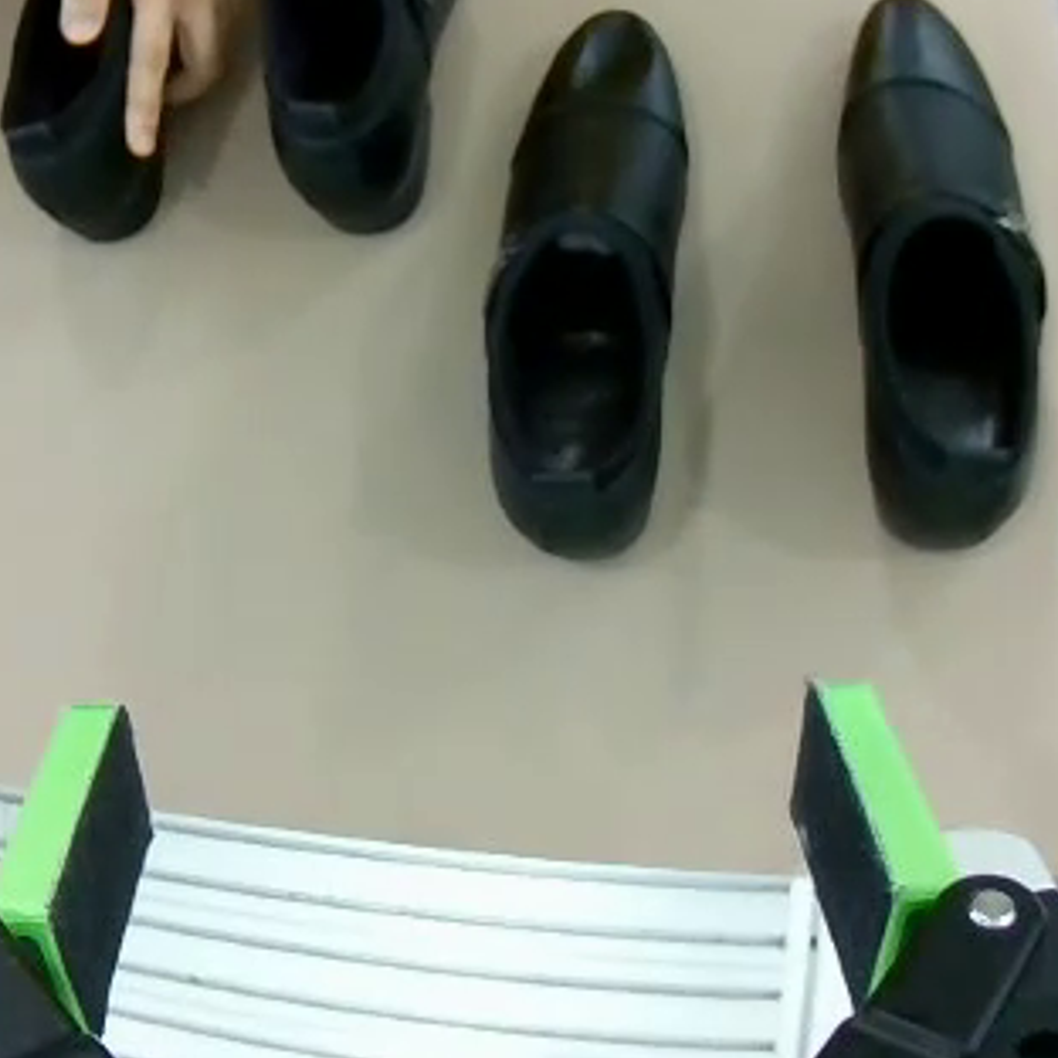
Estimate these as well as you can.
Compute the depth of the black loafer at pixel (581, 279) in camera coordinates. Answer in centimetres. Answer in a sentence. The distance from the camera to the black loafer at pixel (581, 279) is 54.5 centimetres.
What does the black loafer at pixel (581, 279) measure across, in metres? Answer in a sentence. The real-world width of the black loafer at pixel (581, 279) is close to 0.070 metres.
